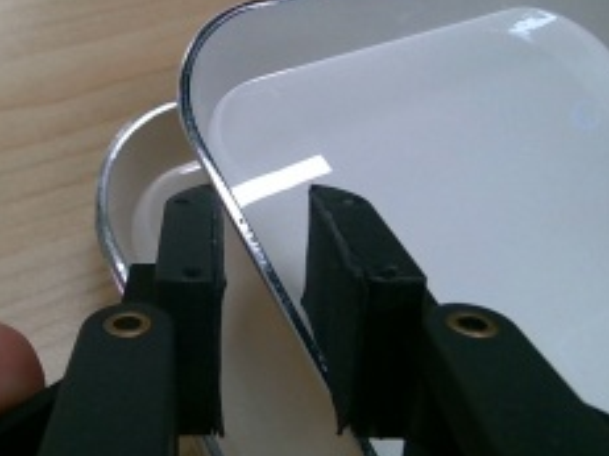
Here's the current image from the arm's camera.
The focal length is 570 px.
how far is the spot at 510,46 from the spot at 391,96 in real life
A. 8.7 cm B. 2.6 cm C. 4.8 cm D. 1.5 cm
C
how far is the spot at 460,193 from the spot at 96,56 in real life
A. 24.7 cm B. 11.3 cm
B
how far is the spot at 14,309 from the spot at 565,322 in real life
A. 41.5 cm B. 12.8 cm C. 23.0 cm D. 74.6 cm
B
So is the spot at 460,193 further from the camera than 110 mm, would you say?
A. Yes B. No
A
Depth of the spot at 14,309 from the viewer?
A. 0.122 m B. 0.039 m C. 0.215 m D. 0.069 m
A
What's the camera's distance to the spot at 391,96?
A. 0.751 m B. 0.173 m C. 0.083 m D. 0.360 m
B
